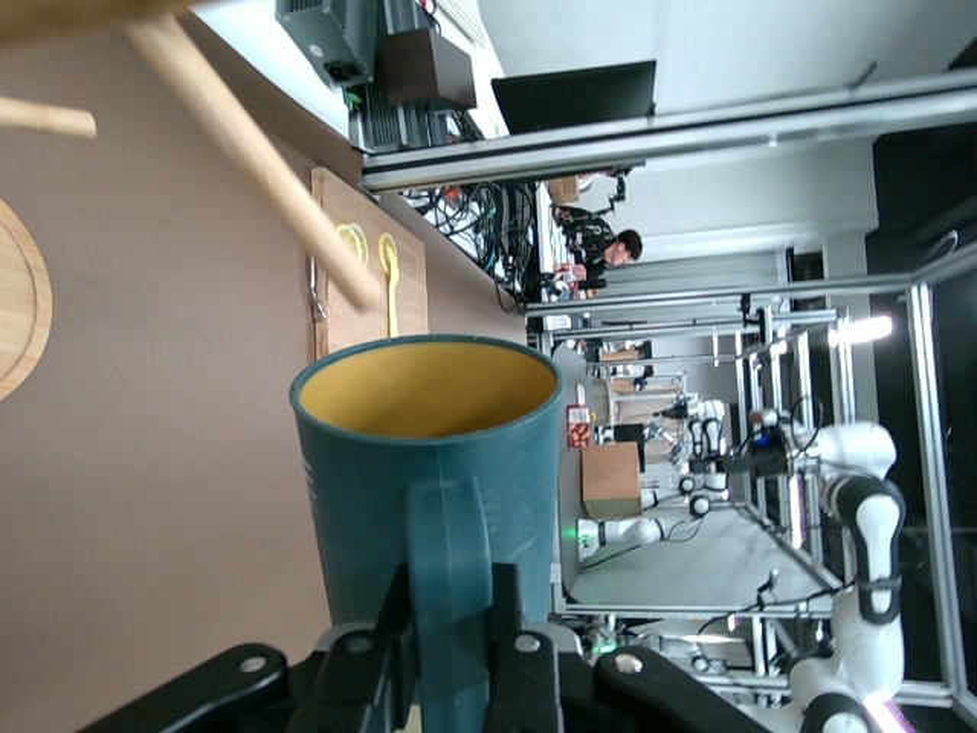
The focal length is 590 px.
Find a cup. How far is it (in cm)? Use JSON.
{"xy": [460, 474], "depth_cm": 14.1}
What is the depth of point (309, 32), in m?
0.632
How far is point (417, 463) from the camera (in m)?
0.139
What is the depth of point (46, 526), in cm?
34.5
